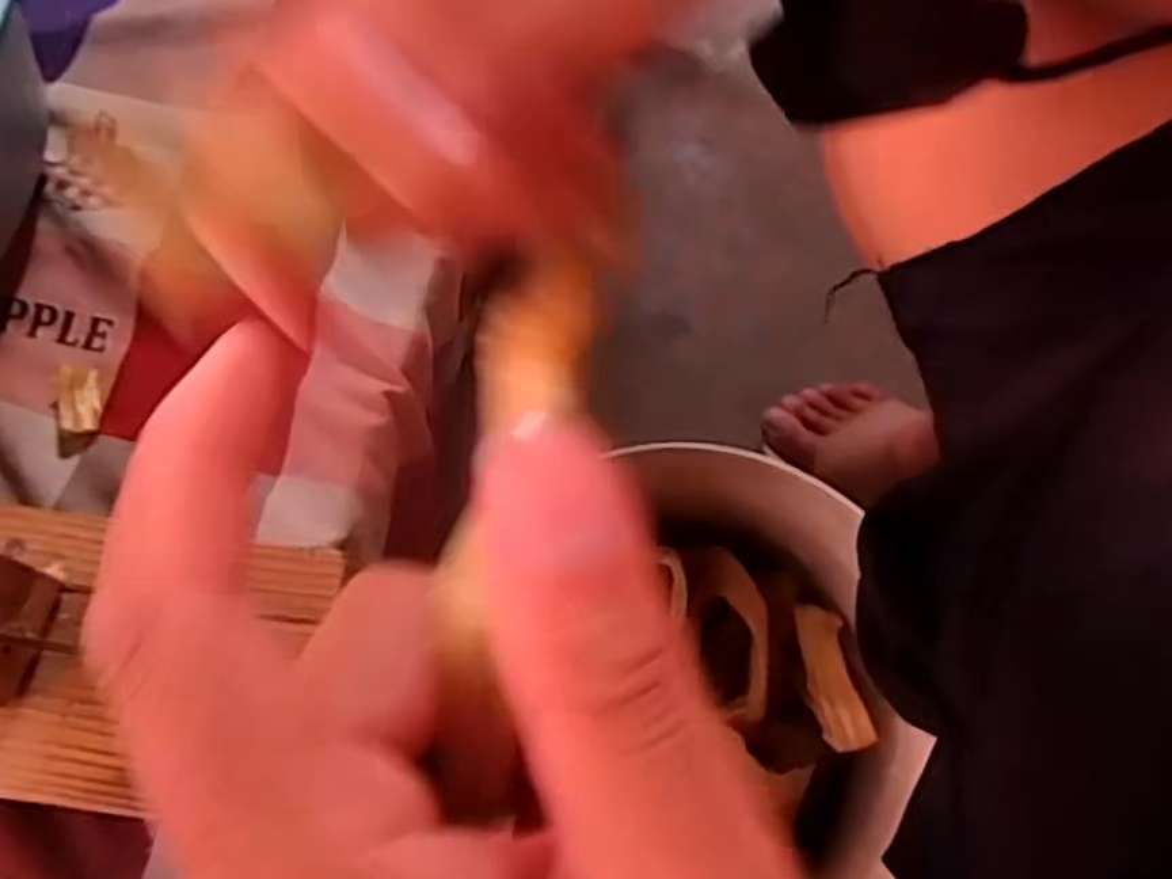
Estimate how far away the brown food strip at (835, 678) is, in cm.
52.1
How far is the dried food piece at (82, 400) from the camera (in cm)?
35.3
